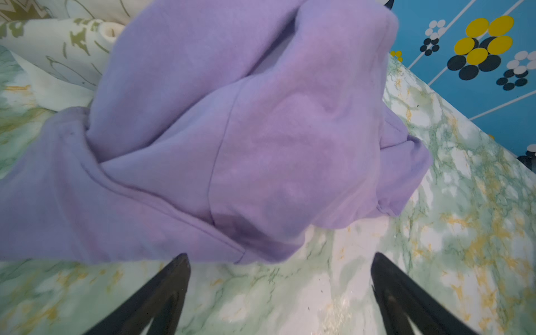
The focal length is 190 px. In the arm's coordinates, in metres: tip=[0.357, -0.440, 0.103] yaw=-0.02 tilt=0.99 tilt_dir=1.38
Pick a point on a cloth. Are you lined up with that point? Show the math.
Cloth: pixel (209, 157)
Going straight down, the gripper lands at: (264, 264)
Offset right in the image ≈ -0.038 m
Offset up in the image ≈ 0.041 m
Image right, in the arm's axes = (cos(yaw), sin(yaw)) = (cos(-0.02), sin(-0.02)) = (1.000, -0.020)
Image up, in the arm's axes = (-sin(yaw), cos(yaw)) = (0.020, 1.000)
Move = offset right × image right + offset up × image up = -0.038 × (1.000, -0.020) + 0.041 × (0.020, 1.000) = (-0.037, 0.042) m
Target = tip + move = (0.357, -0.440) + (-0.037, 0.042) = (0.320, -0.398) m
Length of the move = √((-0.037)² + 0.042²) = 0.056 m
Lined up (within 0.02 m)? 0.056 ≥ 0.02, so no
